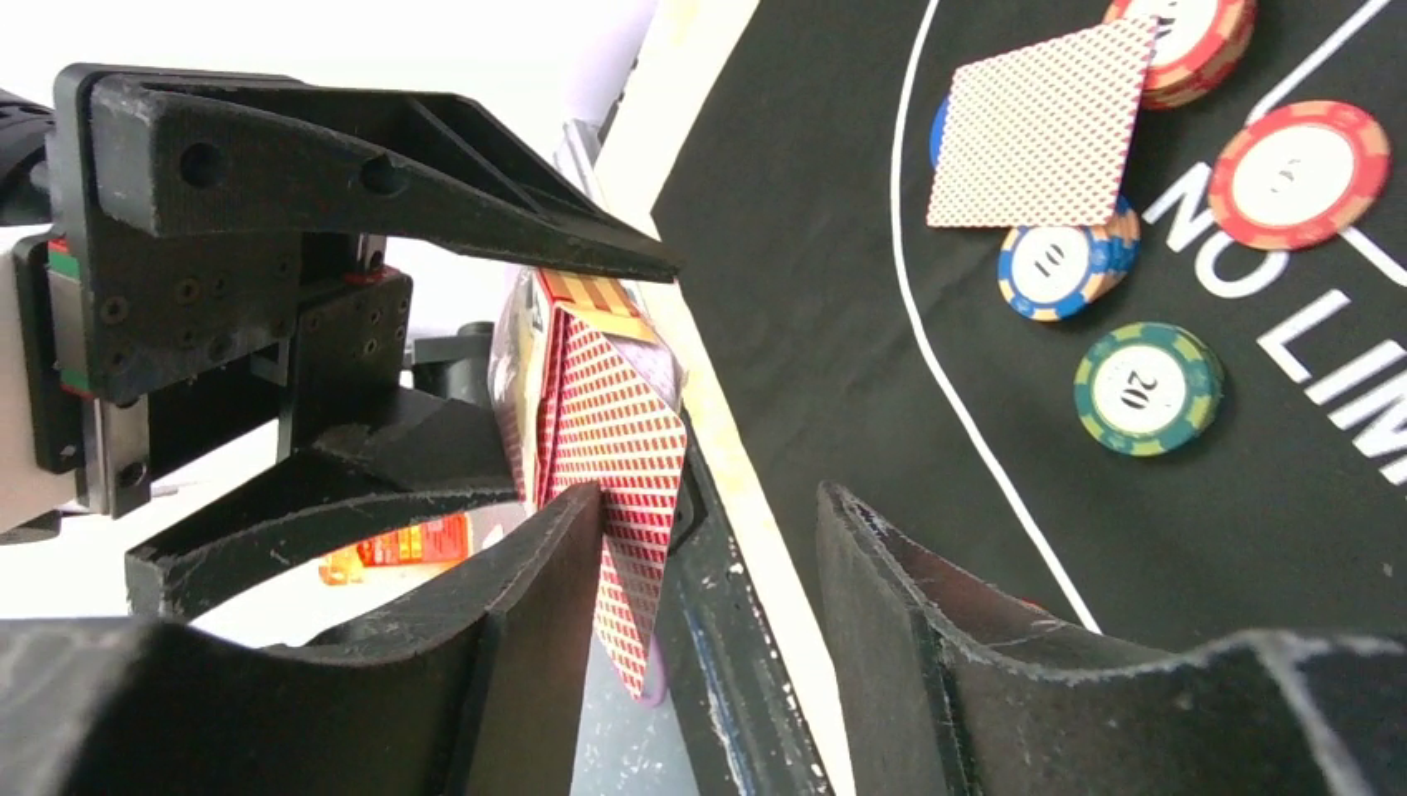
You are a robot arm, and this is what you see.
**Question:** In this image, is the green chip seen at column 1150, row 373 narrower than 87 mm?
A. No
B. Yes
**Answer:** B.

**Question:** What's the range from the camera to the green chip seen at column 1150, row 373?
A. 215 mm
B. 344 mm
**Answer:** A.

